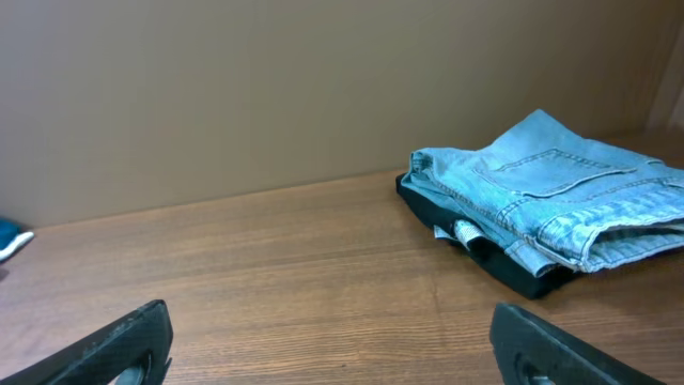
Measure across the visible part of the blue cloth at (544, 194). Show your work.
Real size ≈ 26.3 cm
Endpoints: (430, 147), (669, 247)
Size in the image = √((669 − 430)² + (247 − 147)²) = 259 px
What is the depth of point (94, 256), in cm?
54.1
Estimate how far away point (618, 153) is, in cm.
38.1
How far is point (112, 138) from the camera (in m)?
0.593
